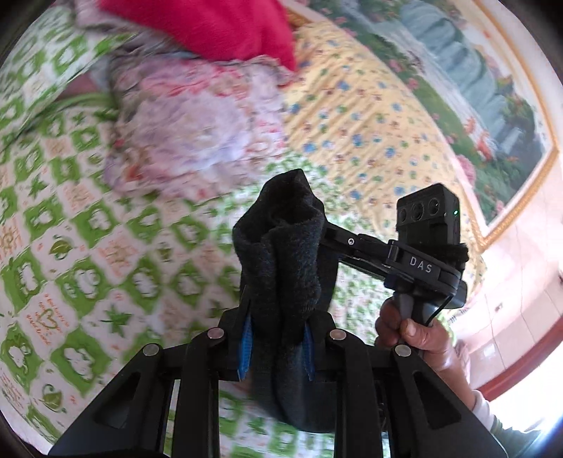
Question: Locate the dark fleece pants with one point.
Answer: x=281, y=254

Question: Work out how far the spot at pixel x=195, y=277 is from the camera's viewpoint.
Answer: 21.8 centimeters, roughly.

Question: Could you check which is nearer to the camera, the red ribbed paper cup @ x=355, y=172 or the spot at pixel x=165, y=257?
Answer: There isn't a red ribbed paper cup in this view.

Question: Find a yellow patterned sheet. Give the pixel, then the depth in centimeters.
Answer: x=369, y=116, 49.7 centimeters

